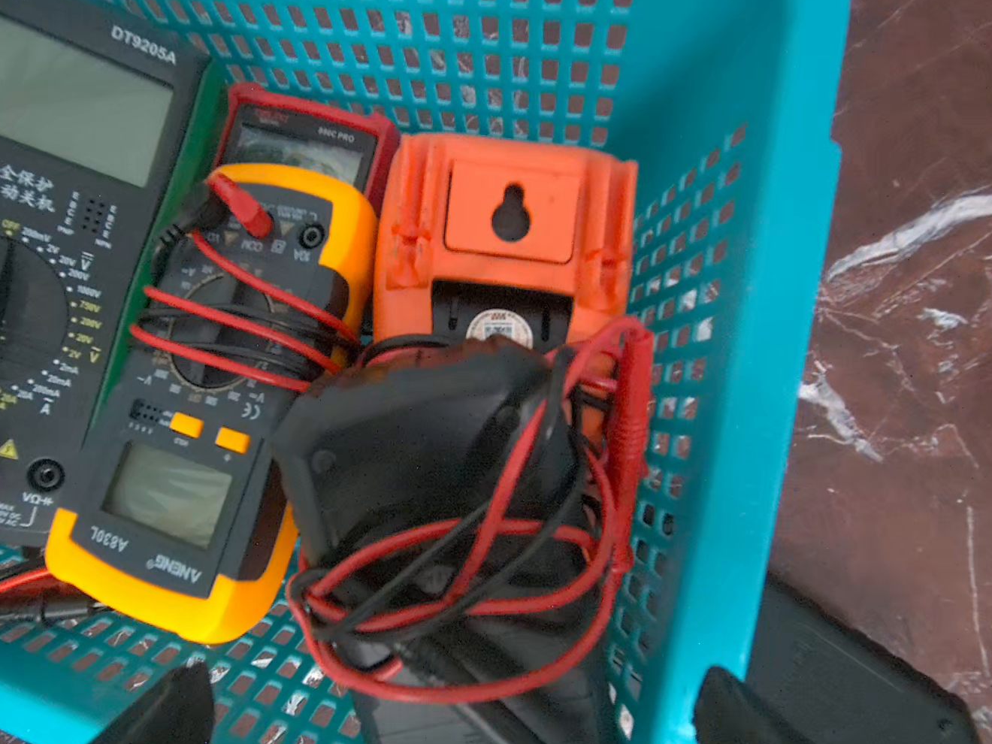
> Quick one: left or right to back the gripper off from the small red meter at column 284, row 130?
right
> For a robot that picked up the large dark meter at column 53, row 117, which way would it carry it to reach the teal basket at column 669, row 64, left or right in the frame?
right
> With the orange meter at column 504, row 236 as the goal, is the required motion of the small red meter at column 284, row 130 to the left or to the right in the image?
right
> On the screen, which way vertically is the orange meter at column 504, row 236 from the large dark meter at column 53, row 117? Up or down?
down
